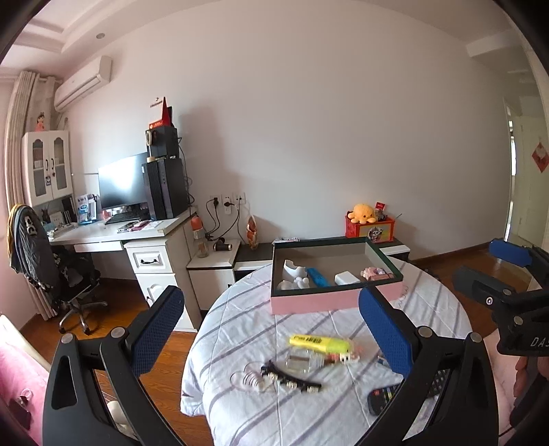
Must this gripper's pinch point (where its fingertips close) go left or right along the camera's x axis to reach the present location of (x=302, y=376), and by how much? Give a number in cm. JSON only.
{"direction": "right", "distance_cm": 4.9}

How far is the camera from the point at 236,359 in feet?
0.947

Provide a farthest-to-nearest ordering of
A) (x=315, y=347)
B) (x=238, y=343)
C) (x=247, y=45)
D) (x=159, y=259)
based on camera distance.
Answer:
1. (x=247, y=45)
2. (x=159, y=259)
3. (x=238, y=343)
4. (x=315, y=347)

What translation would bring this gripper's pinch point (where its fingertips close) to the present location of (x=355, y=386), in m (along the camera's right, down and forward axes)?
(0.121, 0.190, 0.083)

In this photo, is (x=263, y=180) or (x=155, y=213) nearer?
(x=155, y=213)

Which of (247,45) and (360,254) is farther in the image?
(247,45)

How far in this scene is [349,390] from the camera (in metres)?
0.209

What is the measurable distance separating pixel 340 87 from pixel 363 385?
1.660 metres

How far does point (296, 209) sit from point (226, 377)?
1.323 metres

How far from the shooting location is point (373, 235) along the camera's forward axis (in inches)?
52.59

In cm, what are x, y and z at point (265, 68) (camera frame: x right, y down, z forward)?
(-2.7, -113.7, 121.5)

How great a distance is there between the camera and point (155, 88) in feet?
4.041

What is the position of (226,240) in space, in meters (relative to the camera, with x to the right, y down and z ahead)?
(-0.314, 0.107, 1.530)

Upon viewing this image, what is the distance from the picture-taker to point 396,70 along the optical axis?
1.164m

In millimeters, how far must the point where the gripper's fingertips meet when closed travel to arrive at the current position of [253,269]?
1121

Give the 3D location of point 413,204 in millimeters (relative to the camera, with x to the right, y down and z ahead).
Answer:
(1221, -183, 1481)

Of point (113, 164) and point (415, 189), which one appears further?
point (415, 189)

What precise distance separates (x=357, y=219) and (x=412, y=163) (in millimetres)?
748

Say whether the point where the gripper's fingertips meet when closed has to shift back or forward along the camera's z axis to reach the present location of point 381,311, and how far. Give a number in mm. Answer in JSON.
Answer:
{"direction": "back", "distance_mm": 51}

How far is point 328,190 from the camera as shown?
4.800 feet

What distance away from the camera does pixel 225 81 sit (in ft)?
4.079

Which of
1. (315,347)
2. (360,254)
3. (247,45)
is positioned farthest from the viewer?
(247,45)

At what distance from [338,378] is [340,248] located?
0.406m

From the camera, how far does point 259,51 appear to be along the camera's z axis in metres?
1.171

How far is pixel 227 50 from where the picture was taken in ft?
3.814

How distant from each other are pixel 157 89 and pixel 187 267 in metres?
1.385

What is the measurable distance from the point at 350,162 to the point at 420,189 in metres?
0.716
